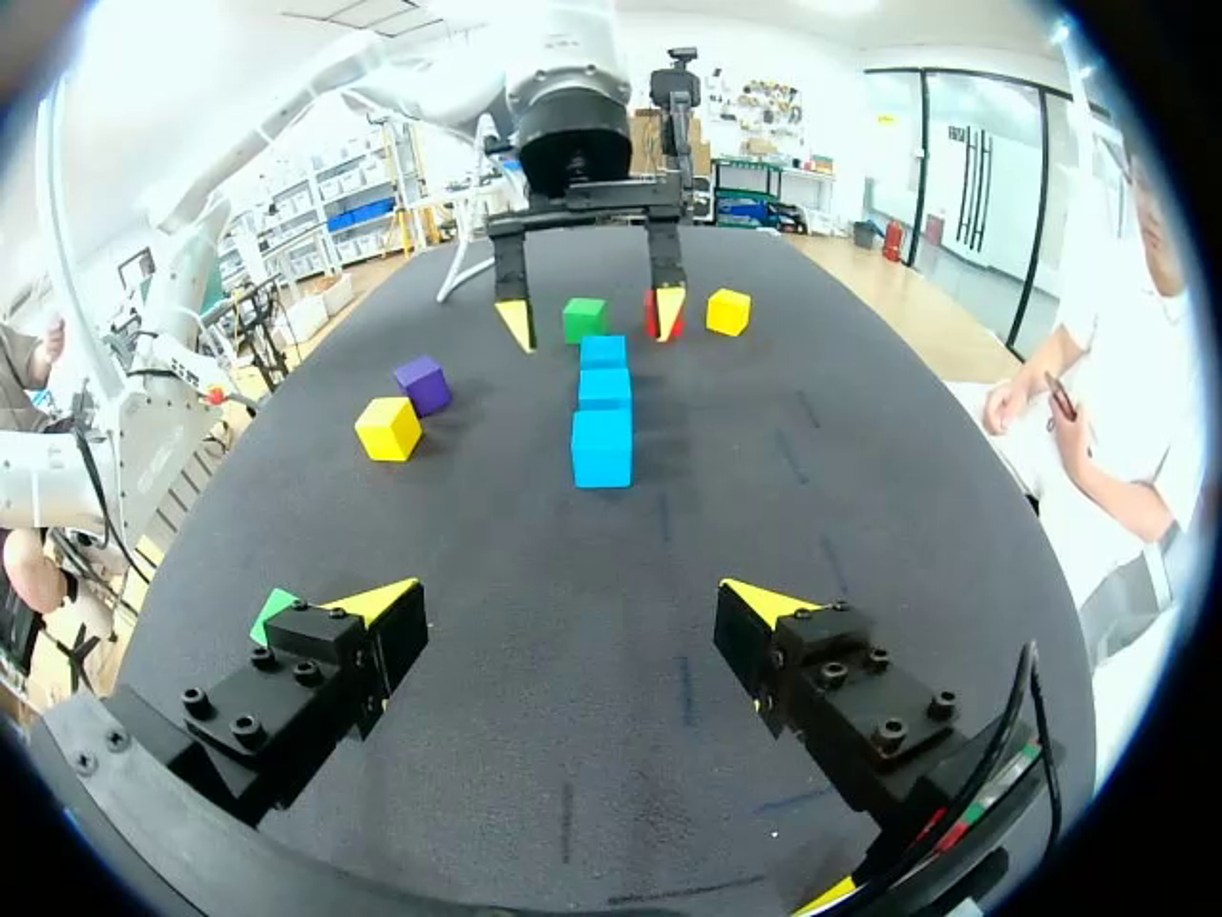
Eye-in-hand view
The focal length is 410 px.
Query: With focus locked on the green cube at (583, 314), does the blue cube at (600, 430) sit in front of the focus or behind the focus?
Result: In front of the focus.
Query: After rotating the image a quarter turn to the right, would the yellow cube at (388, 428) sit below or above the green cube at (583, 314)?
Result: Above.
Query: Looking from the camera, should the label 'the green cube at (583, 314) is on the left of the yellow cube at (388, 428)' be rejected?
Result: Yes.
Query: Would the blue cube at (600, 430) lead if the blue cube at (600, 430) and the green cube at (583, 314) got reeled in toward the camera together?
Result: Yes.
